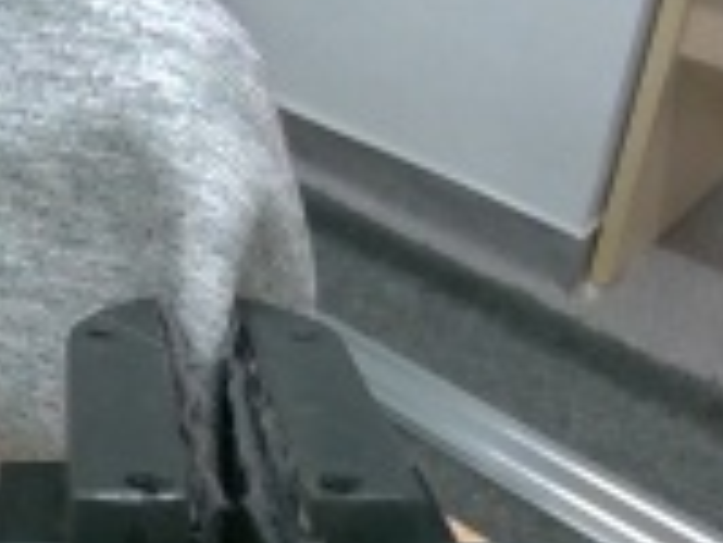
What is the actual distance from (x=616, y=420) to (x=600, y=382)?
5.9 cm

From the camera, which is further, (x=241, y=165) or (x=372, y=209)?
(x=372, y=209)

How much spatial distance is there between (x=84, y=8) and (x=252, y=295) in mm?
36

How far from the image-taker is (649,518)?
1.24 meters

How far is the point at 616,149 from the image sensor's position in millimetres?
1451

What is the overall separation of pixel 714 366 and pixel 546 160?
0.30 m

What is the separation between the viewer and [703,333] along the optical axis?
149.2 centimetres

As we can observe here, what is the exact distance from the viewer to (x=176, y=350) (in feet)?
0.33

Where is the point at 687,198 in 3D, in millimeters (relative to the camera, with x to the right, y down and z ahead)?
(406, -92, 1664)

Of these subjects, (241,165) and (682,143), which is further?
(682,143)

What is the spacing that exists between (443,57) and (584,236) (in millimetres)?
275

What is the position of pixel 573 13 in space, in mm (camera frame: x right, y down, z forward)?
(220, -281, 1389)

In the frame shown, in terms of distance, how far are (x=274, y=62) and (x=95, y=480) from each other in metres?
1.64

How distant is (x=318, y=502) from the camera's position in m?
0.08

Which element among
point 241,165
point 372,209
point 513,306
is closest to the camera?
point 241,165

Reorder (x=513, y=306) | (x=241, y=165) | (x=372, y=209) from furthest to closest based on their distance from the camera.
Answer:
(x=372, y=209), (x=513, y=306), (x=241, y=165)

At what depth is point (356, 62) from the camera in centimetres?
159.2

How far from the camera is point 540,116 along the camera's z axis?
1474 millimetres

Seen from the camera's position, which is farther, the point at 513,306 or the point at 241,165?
the point at 513,306

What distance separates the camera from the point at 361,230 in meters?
1.60

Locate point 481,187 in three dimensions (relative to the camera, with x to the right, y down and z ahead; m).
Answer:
(0.140, -0.105, 1.568)

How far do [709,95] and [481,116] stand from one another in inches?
10.42

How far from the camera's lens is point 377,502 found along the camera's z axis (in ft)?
0.25
